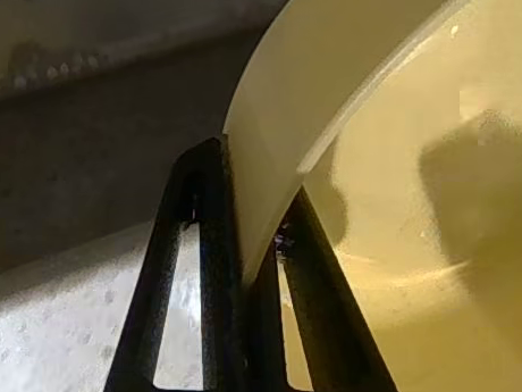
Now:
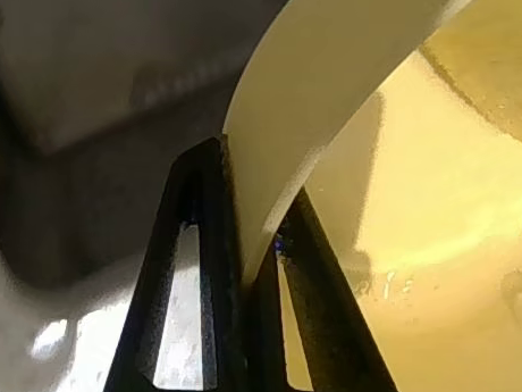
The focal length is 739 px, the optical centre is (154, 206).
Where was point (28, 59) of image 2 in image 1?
out of view
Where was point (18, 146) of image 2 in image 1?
out of view
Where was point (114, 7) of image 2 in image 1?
out of view
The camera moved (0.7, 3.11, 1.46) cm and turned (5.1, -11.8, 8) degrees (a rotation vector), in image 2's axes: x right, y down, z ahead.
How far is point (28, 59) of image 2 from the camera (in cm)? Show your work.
In image 1: out of view, so can't triangulate
Depth by eye ≈ 38.6 cm
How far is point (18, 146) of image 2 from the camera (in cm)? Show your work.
In image 1: out of view, so can't triangulate
Depth by eye ≈ 38.4 cm
